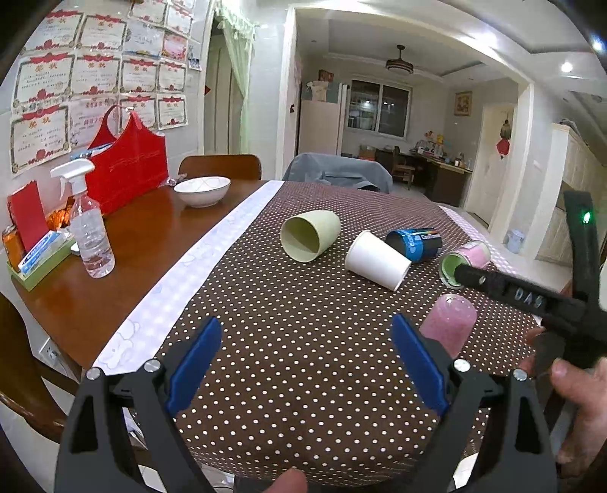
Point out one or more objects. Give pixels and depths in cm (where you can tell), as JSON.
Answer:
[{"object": "green tray", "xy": [39, 262]}, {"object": "red bag", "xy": [128, 170], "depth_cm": 59.1}, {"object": "white bowl", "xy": [202, 190]}, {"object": "spray bottle", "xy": [91, 231]}]

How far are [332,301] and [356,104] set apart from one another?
5.12 m

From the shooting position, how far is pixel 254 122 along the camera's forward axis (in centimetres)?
209.1

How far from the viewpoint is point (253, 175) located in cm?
97.8

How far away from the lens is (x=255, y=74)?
1.83 meters

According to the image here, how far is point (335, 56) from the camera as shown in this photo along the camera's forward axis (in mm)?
3359

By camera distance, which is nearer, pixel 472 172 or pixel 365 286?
pixel 365 286

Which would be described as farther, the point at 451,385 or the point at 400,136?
the point at 400,136

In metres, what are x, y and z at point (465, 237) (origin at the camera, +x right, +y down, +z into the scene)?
(0.448, -0.048, 0.543)

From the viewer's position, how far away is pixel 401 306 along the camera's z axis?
1.029ft

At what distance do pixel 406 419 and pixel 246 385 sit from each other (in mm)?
159

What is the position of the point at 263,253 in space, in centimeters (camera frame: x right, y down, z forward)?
(-7.4, -0.2, 41.0)

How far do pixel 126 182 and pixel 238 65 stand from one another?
5.575 ft

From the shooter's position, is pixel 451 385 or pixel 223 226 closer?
pixel 451 385

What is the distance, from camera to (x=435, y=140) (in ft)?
13.55

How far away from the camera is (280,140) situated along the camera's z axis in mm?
2217

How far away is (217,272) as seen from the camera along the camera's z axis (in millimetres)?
346

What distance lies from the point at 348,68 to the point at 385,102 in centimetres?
108.4
